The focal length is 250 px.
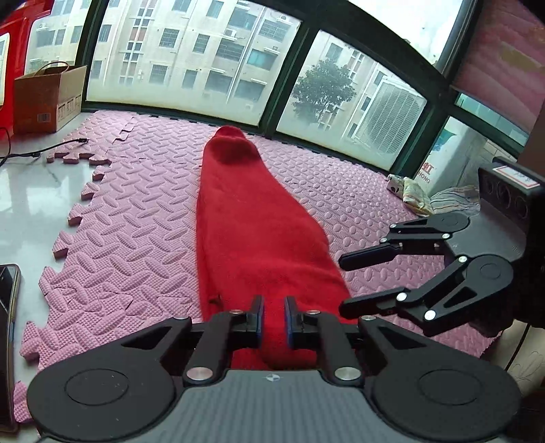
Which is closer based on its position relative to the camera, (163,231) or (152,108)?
(163,231)

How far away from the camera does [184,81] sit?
585 mm

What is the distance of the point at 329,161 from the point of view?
77.6 cm

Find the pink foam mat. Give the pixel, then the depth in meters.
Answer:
(143,218), 0.280 meters

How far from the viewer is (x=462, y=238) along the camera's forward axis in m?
0.178

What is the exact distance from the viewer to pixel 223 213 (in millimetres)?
276

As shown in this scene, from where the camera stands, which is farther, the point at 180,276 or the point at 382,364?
the point at 180,276

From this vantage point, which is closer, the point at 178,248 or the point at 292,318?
the point at 292,318

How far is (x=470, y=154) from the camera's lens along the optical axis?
0.969m

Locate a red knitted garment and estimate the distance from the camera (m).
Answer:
(245, 211), 0.303 m

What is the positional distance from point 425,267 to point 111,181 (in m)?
0.588

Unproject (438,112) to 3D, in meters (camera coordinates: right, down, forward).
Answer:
(0.673, -0.523, 0.784)

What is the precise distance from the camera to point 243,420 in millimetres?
44

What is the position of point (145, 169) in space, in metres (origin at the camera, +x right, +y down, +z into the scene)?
(-0.210, -0.115, 0.364)

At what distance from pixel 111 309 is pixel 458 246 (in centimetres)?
30.0

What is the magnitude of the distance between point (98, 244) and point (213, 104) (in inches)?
23.51

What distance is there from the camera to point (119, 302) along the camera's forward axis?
187 mm

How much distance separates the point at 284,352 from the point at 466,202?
2.884ft

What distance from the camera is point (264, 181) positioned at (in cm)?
40.2
